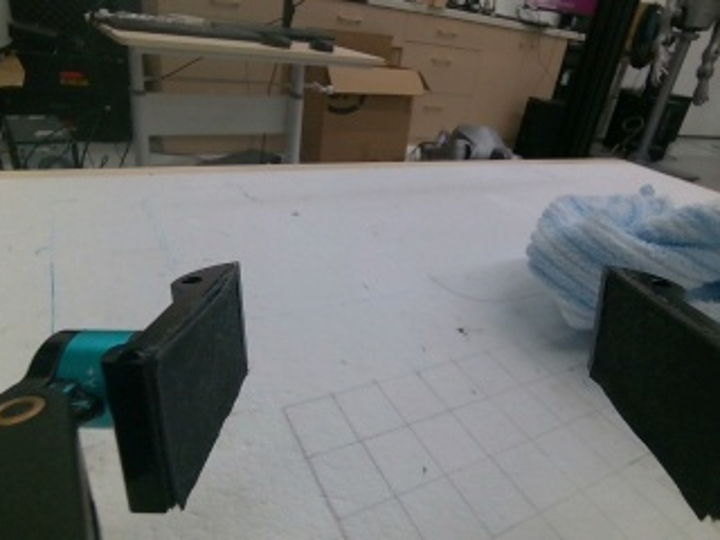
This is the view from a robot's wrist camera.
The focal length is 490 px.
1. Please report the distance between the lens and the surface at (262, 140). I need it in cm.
230.9 centimetres
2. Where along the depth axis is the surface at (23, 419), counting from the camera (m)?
0.057 metres
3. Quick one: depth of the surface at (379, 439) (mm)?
171 millimetres
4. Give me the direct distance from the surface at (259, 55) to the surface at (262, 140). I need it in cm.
83.4 centimetres
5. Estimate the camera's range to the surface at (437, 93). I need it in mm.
2689 millimetres
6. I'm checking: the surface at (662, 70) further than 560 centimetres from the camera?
No
